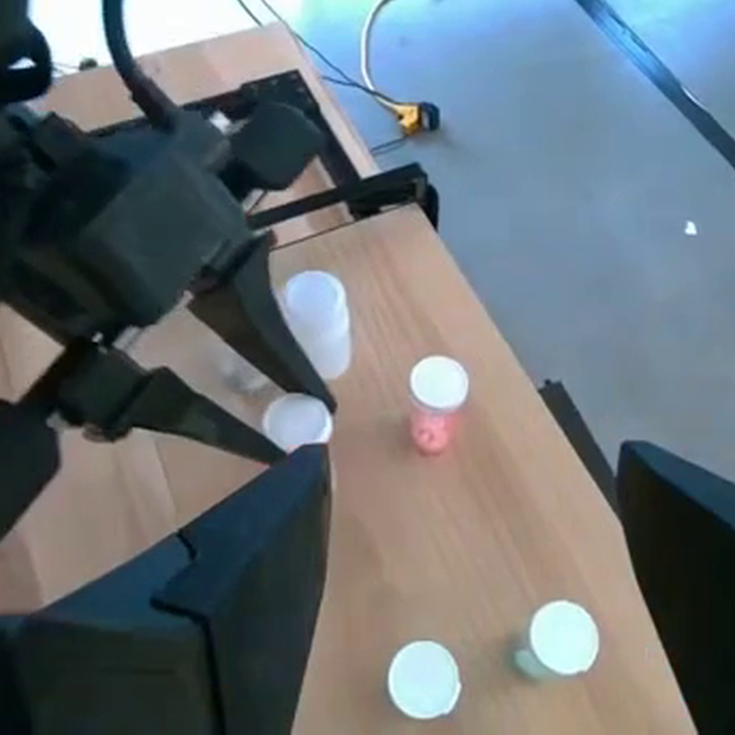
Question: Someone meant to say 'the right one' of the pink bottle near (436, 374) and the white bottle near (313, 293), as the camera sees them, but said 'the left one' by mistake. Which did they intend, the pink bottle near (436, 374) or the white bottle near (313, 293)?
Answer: the pink bottle

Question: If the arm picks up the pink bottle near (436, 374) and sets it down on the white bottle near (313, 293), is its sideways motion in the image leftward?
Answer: yes

